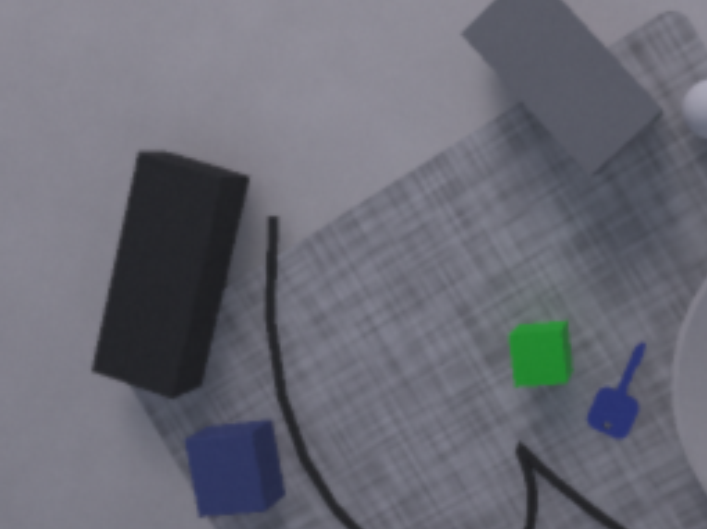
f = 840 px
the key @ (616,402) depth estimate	40.1 centimeters
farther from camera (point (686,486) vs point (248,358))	Point (248,358)
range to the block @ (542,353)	39.0 centimeters
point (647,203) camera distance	38.7 centimeters
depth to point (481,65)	41.2 centimeters
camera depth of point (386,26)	42.7 centimeters
